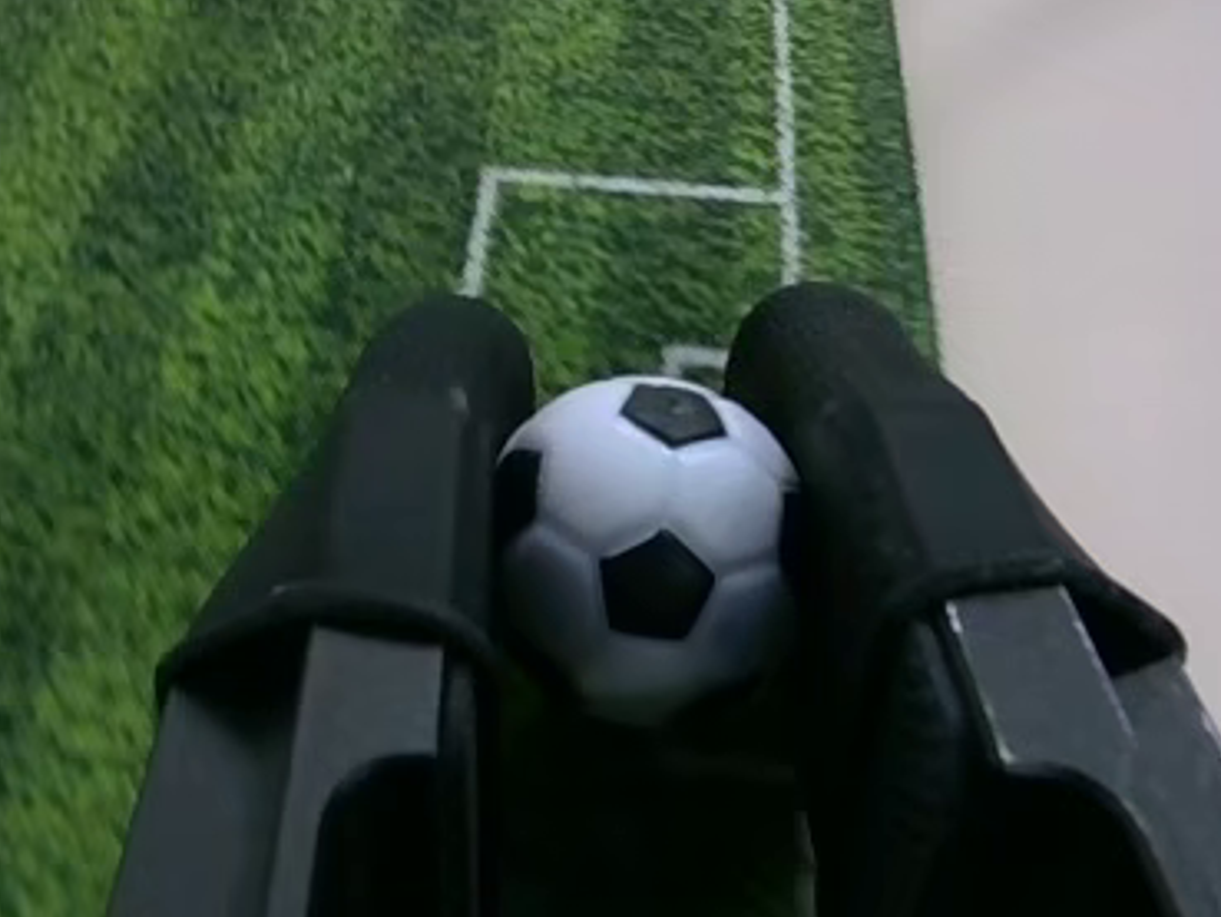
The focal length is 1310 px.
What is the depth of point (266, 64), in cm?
14.8
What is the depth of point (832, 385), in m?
0.079
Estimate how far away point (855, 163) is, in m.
0.134
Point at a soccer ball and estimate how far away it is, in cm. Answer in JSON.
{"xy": [643, 488], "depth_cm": 7.6}
